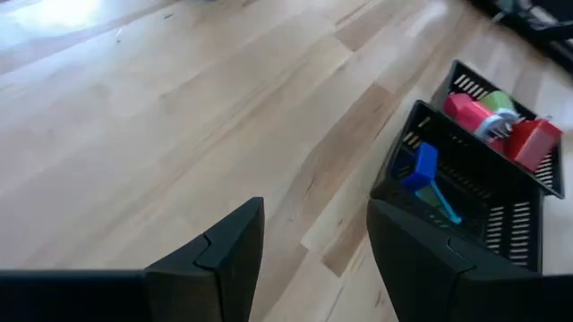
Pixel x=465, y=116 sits 32.9 centimeters from the camera.
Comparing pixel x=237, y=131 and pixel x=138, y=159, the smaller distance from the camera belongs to pixel x=138, y=159.
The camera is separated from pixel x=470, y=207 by 32.8 centimeters.
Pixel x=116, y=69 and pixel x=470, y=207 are 39.8 centimeters apart.
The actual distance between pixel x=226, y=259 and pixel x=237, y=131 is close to 22.7 centimeters.
